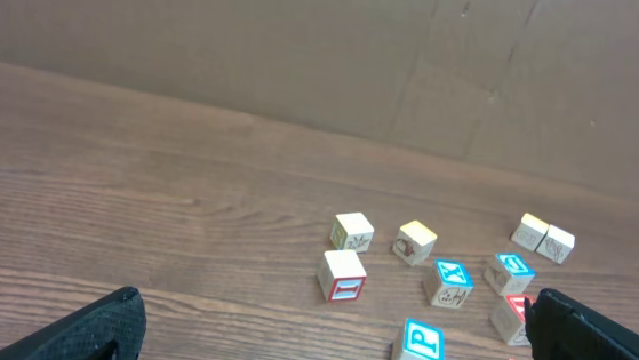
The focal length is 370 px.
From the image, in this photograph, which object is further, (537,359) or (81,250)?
(81,250)

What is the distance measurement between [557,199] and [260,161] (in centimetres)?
48.7

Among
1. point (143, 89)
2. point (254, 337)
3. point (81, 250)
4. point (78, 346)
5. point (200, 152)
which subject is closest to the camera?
point (78, 346)

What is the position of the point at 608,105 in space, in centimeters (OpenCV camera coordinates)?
(48.6, -12.5, 59.9)

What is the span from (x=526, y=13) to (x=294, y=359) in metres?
0.56

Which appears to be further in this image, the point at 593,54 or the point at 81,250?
the point at 593,54

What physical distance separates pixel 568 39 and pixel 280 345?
599 mm

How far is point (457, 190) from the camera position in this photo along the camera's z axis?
0.55 m

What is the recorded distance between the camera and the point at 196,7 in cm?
54.0

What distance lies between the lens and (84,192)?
1.186 ft

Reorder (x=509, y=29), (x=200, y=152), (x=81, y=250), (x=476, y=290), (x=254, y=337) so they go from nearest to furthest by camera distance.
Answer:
(x=254, y=337) < (x=81, y=250) < (x=476, y=290) < (x=200, y=152) < (x=509, y=29)

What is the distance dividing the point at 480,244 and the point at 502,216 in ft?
0.31

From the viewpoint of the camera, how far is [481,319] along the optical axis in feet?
1.10

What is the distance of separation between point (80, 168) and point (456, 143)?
21.56 inches

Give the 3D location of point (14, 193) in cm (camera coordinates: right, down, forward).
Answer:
(-27.5, 1.2, 34.2)

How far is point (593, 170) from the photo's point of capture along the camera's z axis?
2.166 feet

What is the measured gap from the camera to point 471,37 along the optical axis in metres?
0.55

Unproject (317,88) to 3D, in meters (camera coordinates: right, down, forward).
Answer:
(-0.003, -0.146, 0.595)

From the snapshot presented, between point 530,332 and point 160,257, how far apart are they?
0.30 m

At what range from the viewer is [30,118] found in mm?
452

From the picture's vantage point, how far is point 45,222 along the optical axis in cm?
32.1

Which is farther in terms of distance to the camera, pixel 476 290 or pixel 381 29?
pixel 381 29

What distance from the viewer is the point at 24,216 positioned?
12.62 inches
